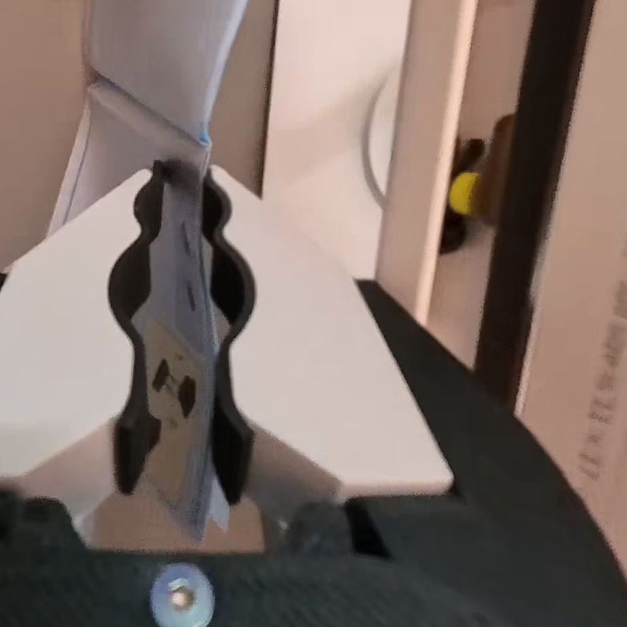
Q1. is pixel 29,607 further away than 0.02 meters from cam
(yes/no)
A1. yes

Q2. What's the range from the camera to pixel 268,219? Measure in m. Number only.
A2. 0.109

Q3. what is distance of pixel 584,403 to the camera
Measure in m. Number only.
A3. 0.097

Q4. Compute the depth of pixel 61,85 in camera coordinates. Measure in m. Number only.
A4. 0.183

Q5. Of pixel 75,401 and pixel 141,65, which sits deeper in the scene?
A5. pixel 141,65

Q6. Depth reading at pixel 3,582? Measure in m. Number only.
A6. 0.050

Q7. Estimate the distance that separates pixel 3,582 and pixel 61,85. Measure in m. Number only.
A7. 0.186

